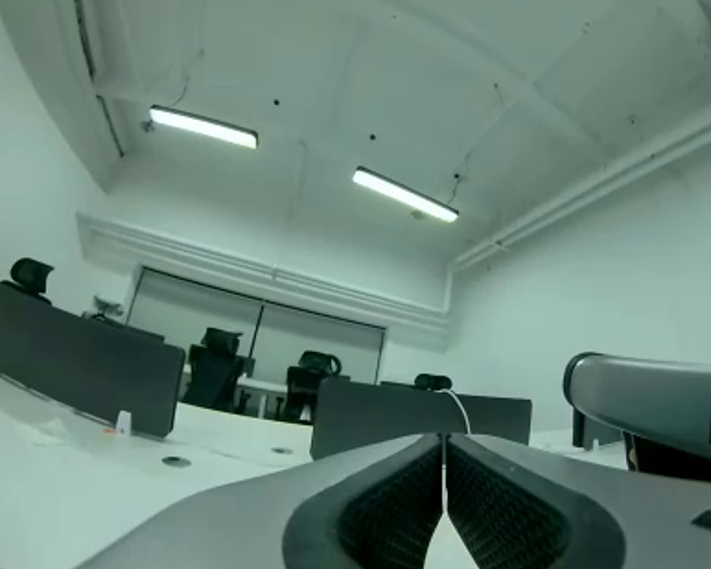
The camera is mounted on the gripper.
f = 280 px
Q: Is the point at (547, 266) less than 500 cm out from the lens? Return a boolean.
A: true
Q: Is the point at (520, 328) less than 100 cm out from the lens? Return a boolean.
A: false
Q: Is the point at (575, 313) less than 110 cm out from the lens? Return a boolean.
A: false
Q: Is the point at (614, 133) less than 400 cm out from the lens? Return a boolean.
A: true
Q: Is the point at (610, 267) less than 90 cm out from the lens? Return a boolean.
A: false
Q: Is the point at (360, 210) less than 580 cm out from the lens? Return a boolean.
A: true
